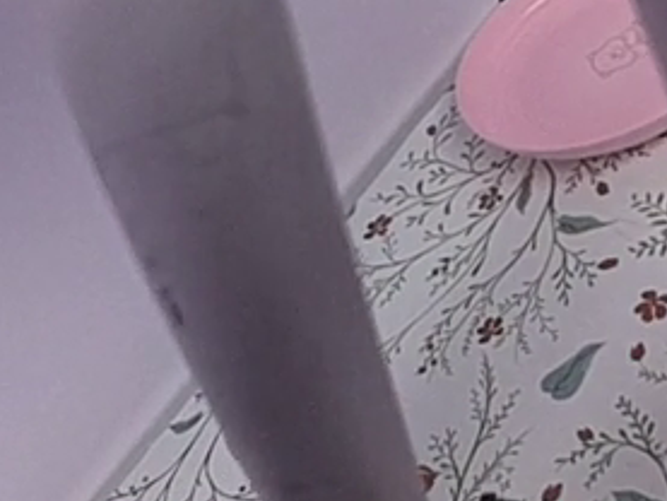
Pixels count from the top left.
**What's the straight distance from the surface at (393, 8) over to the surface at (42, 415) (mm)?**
About 358 millimetres

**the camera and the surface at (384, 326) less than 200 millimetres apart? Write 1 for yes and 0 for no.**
0

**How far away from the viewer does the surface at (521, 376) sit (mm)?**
About 358 millimetres

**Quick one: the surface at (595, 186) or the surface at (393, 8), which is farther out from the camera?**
The surface at (393, 8)

